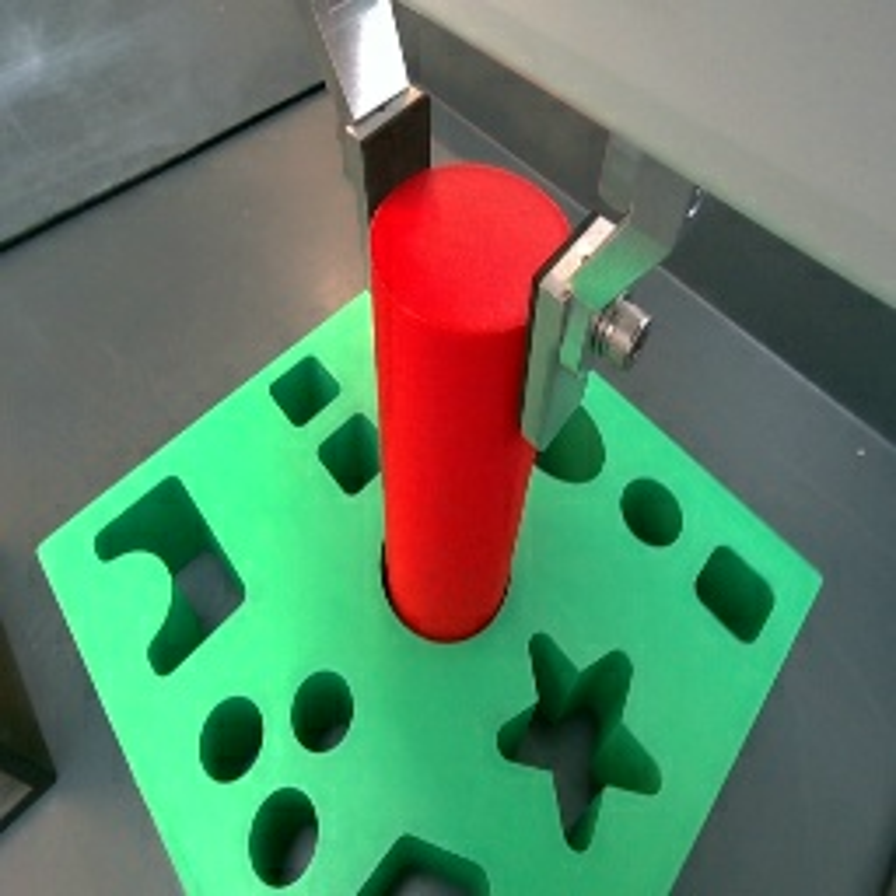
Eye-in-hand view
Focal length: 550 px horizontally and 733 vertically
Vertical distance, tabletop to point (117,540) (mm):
42
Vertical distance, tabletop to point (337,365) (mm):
50
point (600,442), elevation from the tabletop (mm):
47
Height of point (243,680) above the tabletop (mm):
51
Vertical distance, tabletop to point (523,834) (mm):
51
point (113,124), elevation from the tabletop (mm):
28
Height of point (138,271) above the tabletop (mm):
0
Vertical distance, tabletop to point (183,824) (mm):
51
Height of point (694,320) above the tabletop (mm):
0
